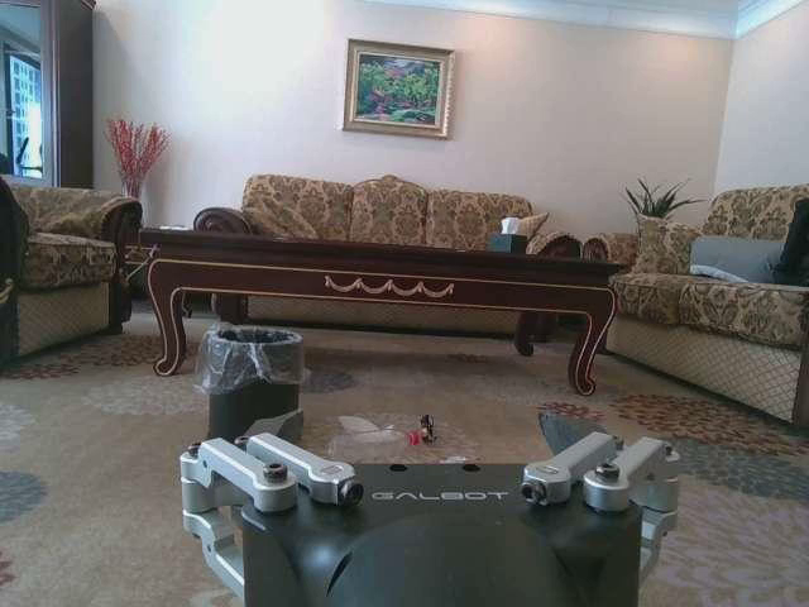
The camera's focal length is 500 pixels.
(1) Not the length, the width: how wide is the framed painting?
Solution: 0.77 m
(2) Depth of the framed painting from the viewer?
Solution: 3.65 m
